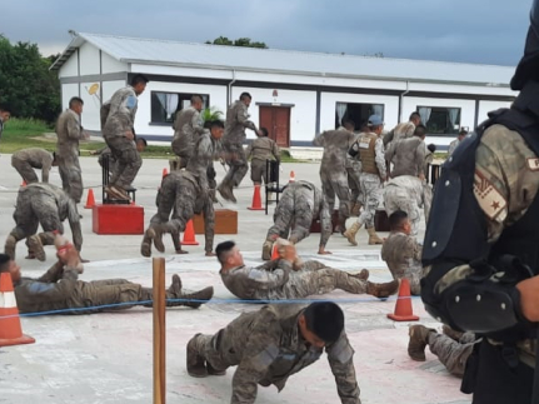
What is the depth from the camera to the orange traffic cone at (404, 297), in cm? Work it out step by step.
Opposite edges: (403, 278), (403, 321)
Real size across the view ≈ 38.6 cm
Apparent size = 321 - 278 = 43 px
Focal length ≈ 960 px
Depth = focal length × real size / apparent size = 960 × 38.6 / 43 = 861.8 cm
